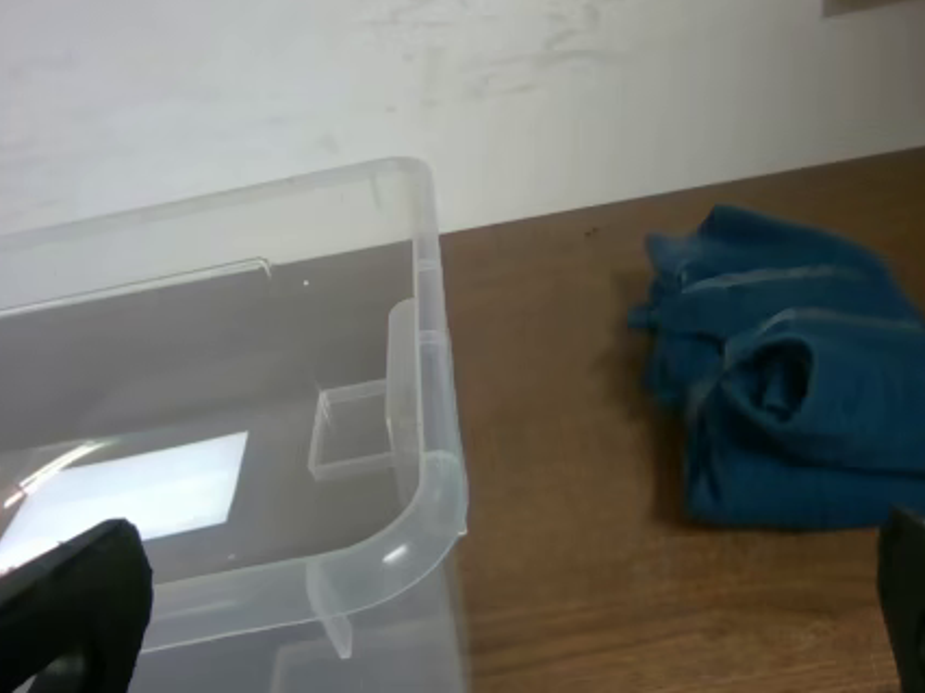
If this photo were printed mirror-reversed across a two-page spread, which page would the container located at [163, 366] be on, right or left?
right

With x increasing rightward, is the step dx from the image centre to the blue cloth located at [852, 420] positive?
yes

